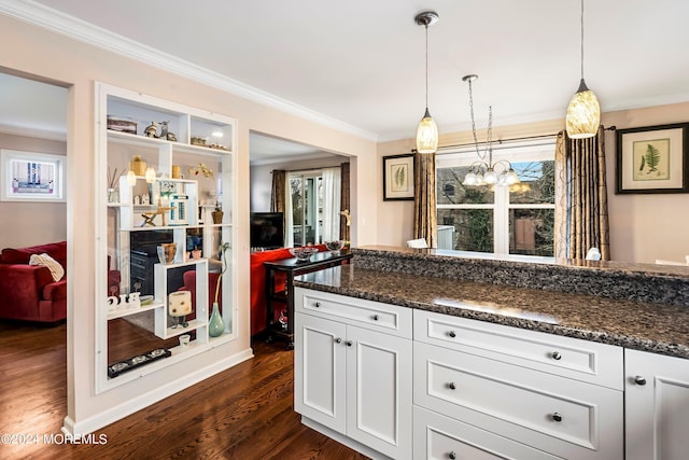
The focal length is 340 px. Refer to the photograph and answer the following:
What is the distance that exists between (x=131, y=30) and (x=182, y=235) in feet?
4.72

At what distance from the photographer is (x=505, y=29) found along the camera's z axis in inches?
88.6

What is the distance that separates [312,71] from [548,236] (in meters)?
3.51

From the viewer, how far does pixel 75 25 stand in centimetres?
208

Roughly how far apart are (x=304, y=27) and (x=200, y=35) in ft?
2.31

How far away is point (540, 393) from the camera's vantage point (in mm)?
1327

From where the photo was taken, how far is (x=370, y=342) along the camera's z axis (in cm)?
177

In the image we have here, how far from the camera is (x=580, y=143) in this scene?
3.89 meters

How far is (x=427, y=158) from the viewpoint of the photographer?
498 cm

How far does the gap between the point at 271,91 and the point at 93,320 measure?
7.90 feet

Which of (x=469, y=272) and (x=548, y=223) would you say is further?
(x=548, y=223)

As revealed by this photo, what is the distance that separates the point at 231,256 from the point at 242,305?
18.4 inches

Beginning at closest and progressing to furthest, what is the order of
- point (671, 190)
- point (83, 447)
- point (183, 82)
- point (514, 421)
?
point (514, 421)
point (83, 447)
point (183, 82)
point (671, 190)

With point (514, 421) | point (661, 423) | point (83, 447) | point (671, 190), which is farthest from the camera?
point (671, 190)

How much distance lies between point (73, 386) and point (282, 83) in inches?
109

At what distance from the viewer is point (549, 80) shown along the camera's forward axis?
313 cm

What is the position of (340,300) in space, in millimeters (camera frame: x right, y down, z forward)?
(-21, 383, 1874)

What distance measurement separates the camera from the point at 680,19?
2119mm

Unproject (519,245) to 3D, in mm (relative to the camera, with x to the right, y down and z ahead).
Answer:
(2327, 200, 4555)

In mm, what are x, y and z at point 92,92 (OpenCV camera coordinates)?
(-1603, -875, 2174)

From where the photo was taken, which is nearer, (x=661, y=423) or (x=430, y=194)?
(x=661, y=423)

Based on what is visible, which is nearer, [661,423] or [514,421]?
[661,423]

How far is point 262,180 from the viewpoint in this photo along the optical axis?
783cm
